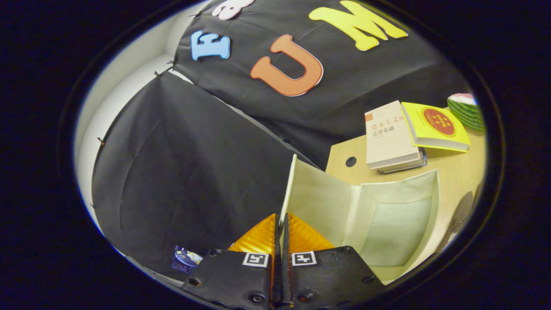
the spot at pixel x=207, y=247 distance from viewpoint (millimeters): 619
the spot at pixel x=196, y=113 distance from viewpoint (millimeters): 745
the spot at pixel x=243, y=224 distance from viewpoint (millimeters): 760
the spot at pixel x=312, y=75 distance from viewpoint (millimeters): 499
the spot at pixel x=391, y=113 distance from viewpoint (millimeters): 349
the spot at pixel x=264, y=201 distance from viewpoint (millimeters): 819
